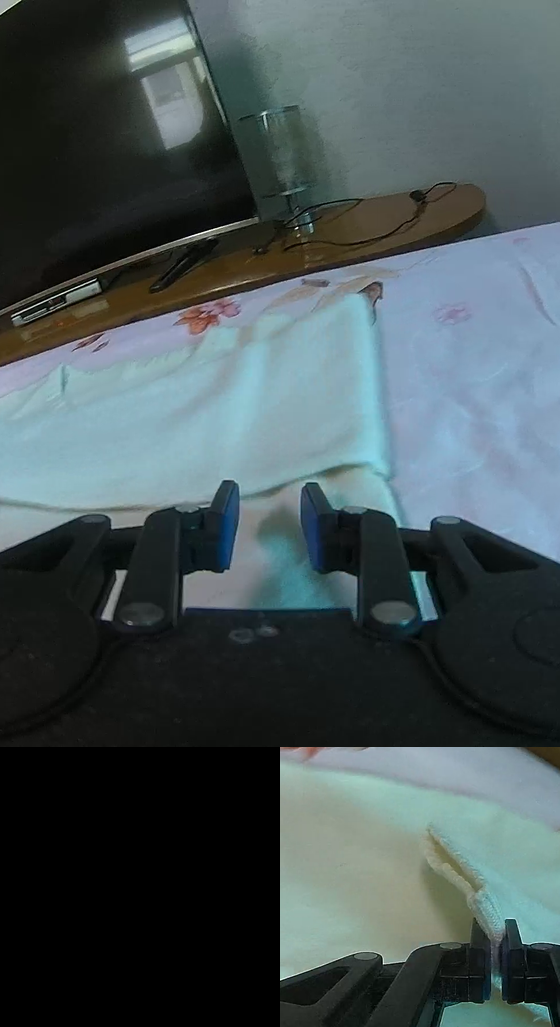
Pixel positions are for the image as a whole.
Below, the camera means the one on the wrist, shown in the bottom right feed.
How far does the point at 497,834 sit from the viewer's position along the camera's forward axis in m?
0.247

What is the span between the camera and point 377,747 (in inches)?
10.12

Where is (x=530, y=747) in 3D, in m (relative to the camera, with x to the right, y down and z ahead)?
(0.177, -0.227, 0.586)

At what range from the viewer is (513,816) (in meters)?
0.266

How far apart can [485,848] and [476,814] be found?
0.030m

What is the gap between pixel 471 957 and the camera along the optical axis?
10.9cm

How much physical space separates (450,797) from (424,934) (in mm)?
107

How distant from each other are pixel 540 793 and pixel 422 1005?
0.265 metres

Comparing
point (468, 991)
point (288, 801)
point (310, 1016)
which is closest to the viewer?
point (310, 1016)

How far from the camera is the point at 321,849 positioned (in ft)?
0.628

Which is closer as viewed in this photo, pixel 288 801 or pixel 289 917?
pixel 289 917

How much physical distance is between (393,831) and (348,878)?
0.145 ft

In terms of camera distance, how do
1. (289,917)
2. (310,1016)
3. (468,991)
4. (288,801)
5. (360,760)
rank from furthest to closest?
(360,760)
(288,801)
(289,917)
(468,991)
(310,1016)

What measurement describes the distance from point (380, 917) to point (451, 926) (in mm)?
36

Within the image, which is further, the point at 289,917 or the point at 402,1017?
the point at 289,917

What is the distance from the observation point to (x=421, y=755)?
271 millimetres

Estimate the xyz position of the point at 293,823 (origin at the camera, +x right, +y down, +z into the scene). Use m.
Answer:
(-0.067, -0.031, 0.194)

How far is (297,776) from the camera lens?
21.4 cm

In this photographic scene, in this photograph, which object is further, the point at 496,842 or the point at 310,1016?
the point at 496,842

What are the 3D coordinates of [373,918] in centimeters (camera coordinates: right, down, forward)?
(-2.2, 1.5, 18.0)

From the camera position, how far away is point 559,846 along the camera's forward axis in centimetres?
26.5

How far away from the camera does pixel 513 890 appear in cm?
22.2

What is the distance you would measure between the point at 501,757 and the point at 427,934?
0.199m
